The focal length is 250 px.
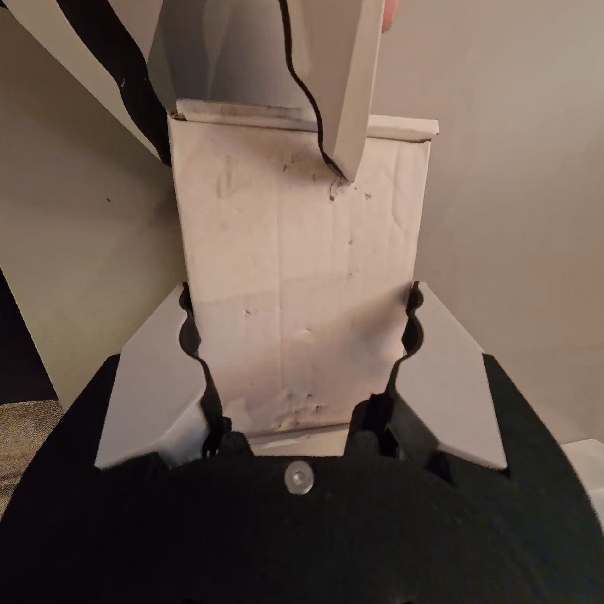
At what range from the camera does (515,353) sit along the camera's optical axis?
233 millimetres

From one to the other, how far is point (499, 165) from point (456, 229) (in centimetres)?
4.9

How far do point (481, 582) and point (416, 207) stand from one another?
0.120 m

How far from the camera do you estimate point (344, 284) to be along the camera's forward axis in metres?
0.122

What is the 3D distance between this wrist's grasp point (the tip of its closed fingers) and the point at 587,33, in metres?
0.237

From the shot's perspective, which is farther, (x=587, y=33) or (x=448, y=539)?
(x=587, y=33)

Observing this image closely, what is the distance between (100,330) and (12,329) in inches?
5.96

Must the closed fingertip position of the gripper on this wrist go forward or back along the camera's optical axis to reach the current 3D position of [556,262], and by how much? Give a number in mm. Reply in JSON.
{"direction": "forward", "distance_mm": 58}

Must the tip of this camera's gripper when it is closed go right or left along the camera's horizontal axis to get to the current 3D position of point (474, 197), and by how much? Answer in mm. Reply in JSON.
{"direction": "right", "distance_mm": 120}

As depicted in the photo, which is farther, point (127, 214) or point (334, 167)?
point (127, 214)

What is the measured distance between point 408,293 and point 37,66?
7.87 inches

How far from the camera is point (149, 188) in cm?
13.6

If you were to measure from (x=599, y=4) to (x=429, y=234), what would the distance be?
0.542 ft

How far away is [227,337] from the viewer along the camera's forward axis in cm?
11.9

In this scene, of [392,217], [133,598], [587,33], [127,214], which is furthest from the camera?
[587,33]

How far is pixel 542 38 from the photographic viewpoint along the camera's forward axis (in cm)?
15.5

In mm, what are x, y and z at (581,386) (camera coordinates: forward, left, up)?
(269, -297, -89)

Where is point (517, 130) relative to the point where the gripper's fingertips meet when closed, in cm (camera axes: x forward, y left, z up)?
(1.7, -14.4, 10.0)

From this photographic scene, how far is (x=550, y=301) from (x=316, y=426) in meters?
0.236

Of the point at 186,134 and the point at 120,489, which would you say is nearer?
the point at 120,489

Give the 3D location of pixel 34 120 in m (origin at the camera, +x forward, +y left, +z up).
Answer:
(0.118, 0.124, 0.085)

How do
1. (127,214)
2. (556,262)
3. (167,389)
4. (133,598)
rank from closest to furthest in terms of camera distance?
1. (133,598)
2. (167,389)
3. (127,214)
4. (556,262)

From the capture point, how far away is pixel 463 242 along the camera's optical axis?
18.7cm

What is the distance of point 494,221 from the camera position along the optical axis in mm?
187

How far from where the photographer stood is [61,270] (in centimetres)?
13.8

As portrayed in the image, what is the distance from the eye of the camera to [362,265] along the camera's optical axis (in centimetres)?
12.1

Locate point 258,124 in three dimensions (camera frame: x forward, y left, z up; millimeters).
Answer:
(95, 17, 67)
